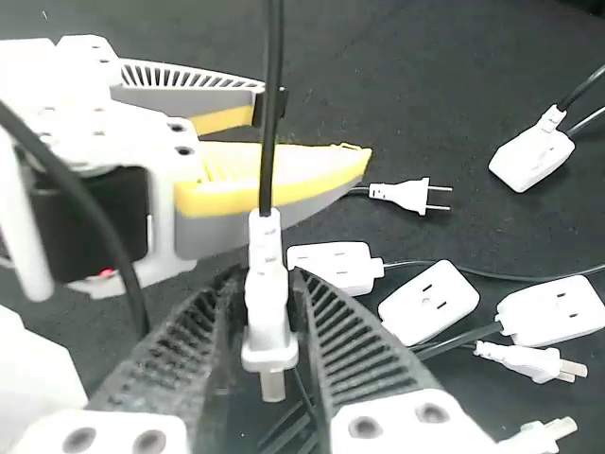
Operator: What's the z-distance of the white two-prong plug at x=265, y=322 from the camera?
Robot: 115 millimeters
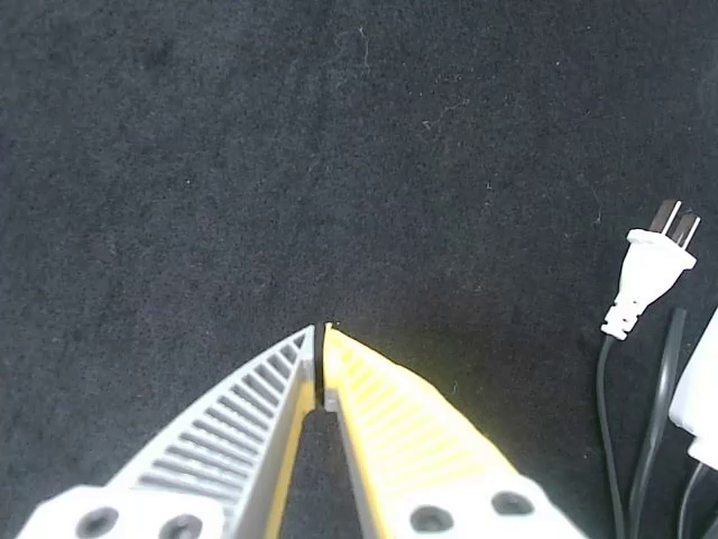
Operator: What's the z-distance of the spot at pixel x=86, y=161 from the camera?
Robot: 182 millimeters
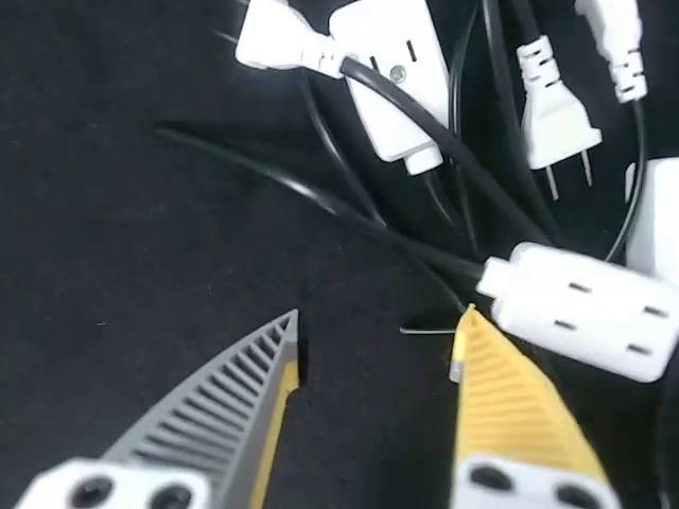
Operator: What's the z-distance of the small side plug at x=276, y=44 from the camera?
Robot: 154 millimeters
